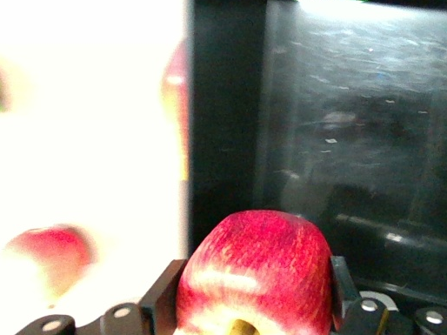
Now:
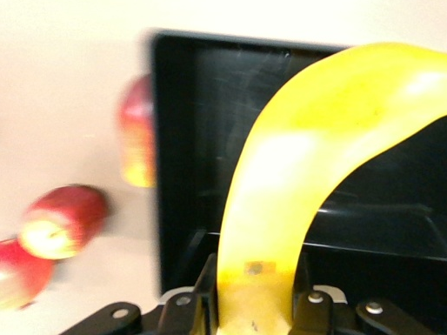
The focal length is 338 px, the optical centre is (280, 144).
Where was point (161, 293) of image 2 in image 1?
hidden
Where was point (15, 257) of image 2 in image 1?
[46, 248]
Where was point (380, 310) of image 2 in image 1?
on the gripper
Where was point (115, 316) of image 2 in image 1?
on the gripper
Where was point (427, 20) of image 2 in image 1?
out of view
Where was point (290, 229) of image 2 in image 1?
moved
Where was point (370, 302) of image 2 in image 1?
on the gripper
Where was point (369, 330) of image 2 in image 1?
on the gripper
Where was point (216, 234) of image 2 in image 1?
hidden
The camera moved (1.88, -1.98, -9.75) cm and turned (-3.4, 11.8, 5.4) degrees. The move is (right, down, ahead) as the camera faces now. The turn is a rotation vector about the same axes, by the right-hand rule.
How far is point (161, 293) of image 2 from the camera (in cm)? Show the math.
Same point in image 1: hidden, so can't triangulate
Depth by eye ≈ 31.0 cm
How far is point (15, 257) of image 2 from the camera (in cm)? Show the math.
Same point in image 1: (46, 248)
Lens distortion: small
Without the rotation = (46, 248) rotated by (3.4, -11.8, -5.4) degrees = (-56, 272)
Shift in x = -56 - 15 = -71 px
Pixels from centre = -56 - 280 = -336 px
Depth = (focal length · move right - pixels from centre · move ahead) / shift = (338 · 1.88 - (-336) · (-9.75)) / (-71) = (635.44 - 3276) / (-71) = -2640.56 / (-71) = 37.2 cm
